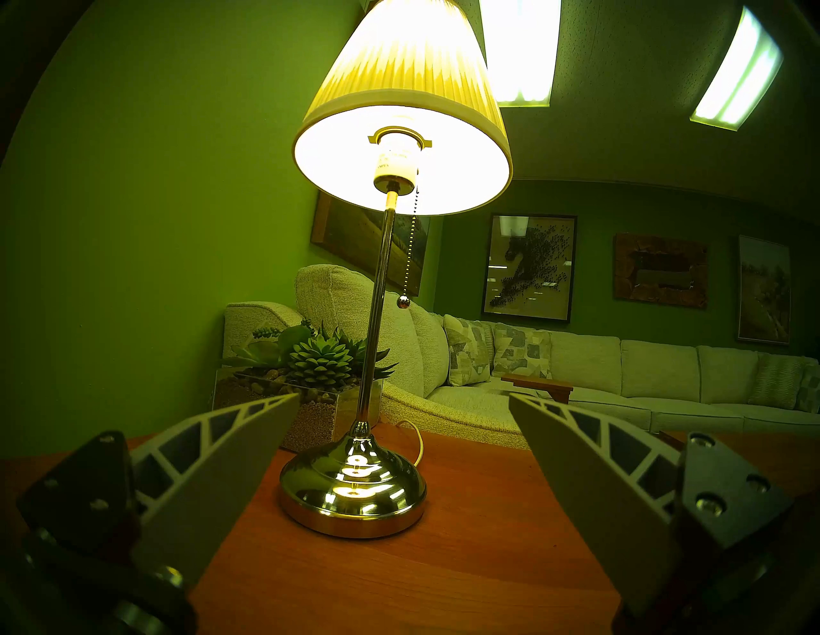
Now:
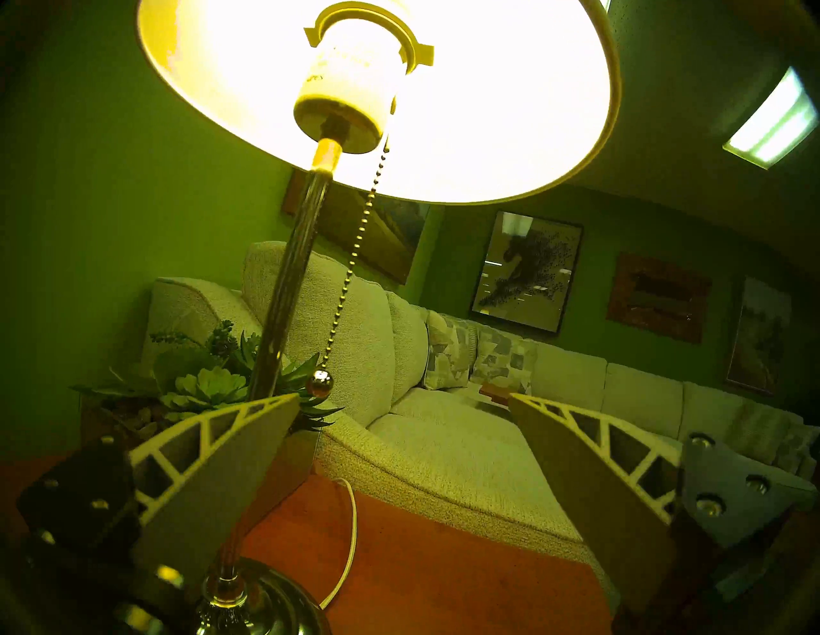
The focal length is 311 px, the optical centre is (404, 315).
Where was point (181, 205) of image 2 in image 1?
[238, 246]
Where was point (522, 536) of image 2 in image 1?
hidden
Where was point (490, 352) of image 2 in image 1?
[507, 346]
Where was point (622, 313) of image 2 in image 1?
[627, 292]
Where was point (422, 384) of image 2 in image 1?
[448, 382]
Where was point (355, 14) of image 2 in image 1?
[394, 131]
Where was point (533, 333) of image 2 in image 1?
[545, 324]
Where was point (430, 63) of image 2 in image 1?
[430, 146]
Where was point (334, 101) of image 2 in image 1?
[393, 175]
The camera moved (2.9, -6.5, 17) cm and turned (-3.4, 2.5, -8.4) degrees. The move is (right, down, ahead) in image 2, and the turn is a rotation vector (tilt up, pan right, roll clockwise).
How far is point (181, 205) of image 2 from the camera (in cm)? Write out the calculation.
Same point in image 1: (238, 246)
Lens distortion: too large to triangulate
Estimated depth ≈ 60.1 cm
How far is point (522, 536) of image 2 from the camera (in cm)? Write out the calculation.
Same point in image 1: hidden, so can't triangulate
Estimated depth ≈ 37.7 cm
